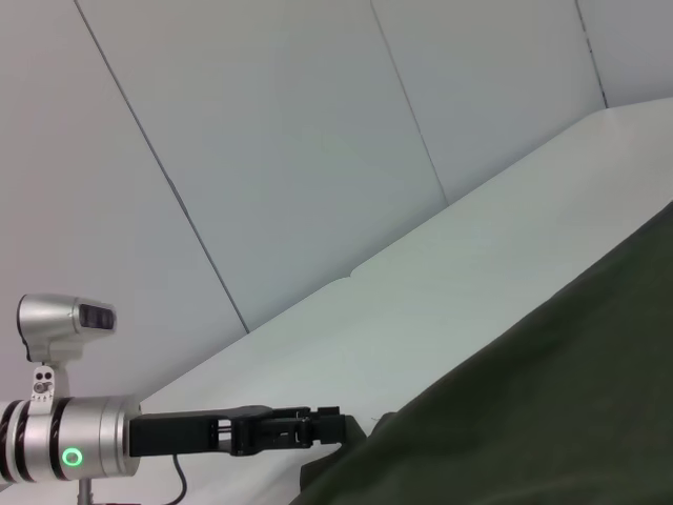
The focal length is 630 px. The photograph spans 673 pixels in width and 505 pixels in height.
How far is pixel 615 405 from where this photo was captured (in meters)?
0.41

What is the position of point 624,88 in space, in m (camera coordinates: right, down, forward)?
(0.488, -0.288, 1.113)

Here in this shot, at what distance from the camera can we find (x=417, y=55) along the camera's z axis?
98.8 cm

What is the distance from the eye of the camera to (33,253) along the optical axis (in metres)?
0.74

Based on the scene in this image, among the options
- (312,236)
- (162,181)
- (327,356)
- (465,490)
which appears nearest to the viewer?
(465,490)

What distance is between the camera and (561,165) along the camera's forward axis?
94.9 centimetres

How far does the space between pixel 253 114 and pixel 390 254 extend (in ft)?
0.89

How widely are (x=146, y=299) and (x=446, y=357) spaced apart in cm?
41.7

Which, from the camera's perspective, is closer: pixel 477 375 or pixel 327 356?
pixel 477 375

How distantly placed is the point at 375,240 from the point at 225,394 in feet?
1.24

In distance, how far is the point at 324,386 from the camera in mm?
610

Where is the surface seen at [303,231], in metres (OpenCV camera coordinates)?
(-0.056, -0.034, 0.914)

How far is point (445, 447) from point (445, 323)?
205 mm

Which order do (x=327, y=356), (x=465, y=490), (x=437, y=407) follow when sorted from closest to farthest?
(x=465, y=490) → (x=437, y=407) → (x=327, y=356)

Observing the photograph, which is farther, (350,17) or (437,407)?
(350,17)

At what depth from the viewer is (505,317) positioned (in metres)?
0.59

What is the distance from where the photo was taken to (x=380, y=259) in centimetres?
90.4

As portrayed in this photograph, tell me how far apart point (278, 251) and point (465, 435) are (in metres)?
0.51

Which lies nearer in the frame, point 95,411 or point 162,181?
point 95,411

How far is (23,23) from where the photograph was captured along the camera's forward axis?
0.72 meters

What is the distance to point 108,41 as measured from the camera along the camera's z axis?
0.76 meters

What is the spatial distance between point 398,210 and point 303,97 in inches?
9.12

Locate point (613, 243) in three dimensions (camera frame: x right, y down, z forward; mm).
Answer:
(268, -12, 635)
